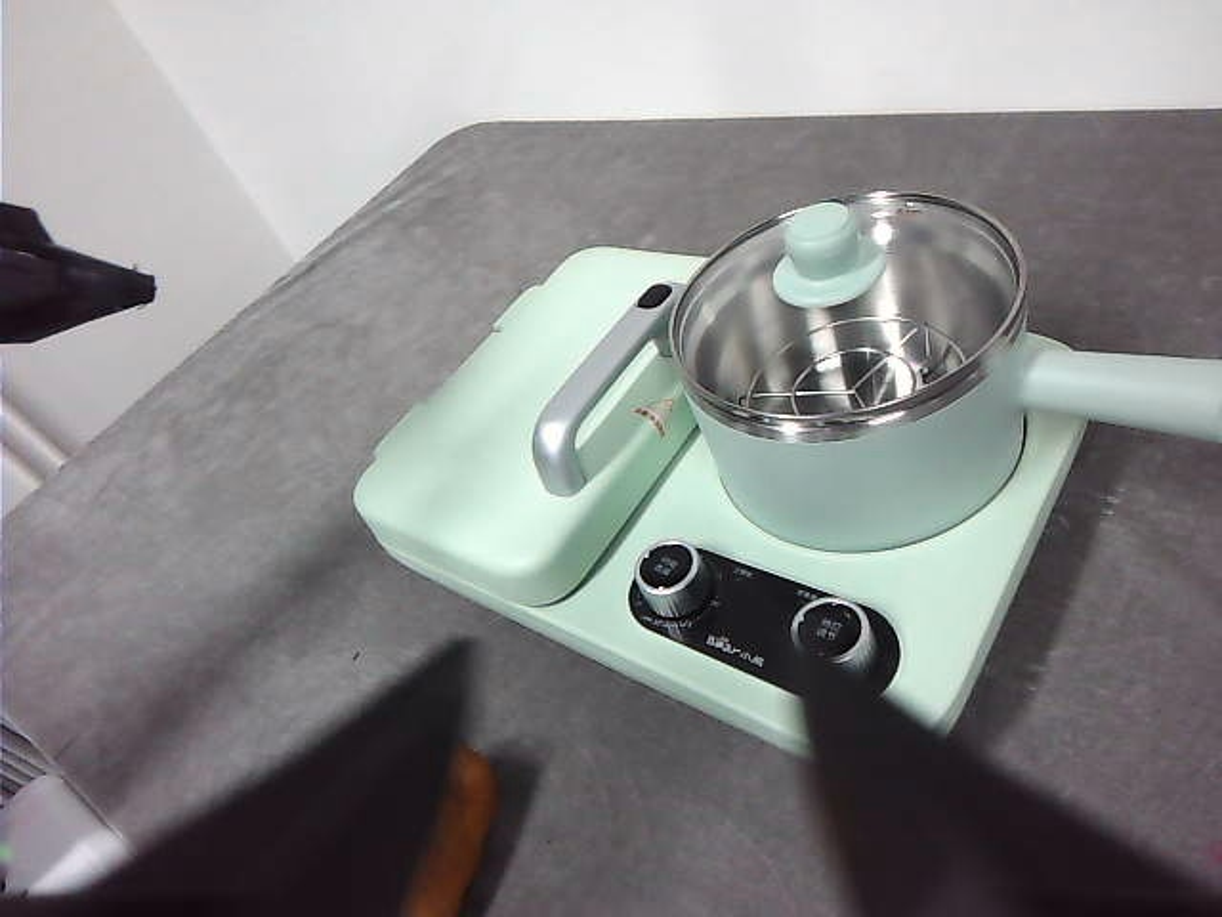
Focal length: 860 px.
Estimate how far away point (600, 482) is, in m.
0.45
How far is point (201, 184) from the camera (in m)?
1.27
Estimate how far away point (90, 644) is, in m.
0.64
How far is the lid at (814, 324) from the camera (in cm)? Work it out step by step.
Actual span ≈ 15.2 cm
Endpoints: (680, 363), (1022, 266)
Apparent span = √((1022 − 680)² + (363 − 266)²) = 355 px
Distance = focal length × actual span / apparent span = 860 × 15.2 / 355 = 36.8 cm
